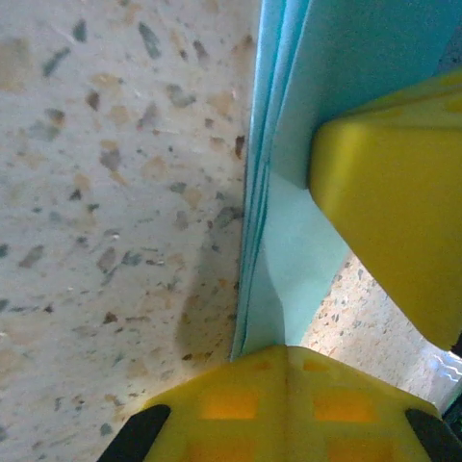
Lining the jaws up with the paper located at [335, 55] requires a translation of 8 mm right and 70 mm up.
